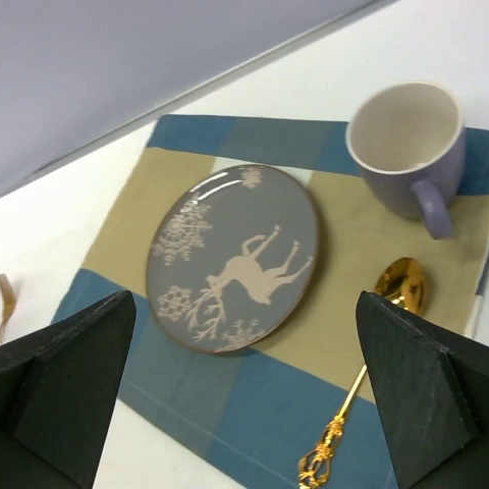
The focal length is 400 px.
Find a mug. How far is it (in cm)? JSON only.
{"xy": [409, 138], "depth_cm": 33.2}
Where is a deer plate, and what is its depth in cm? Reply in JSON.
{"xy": [231, 260], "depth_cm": 43.6}
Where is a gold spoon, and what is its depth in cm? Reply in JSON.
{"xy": [399, 286], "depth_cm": 32.0}
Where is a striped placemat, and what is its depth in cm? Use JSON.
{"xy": [227, 409], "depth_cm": 37.6}
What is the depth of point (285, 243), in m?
0.41
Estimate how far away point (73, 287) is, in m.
0.55
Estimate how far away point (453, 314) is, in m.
0.32
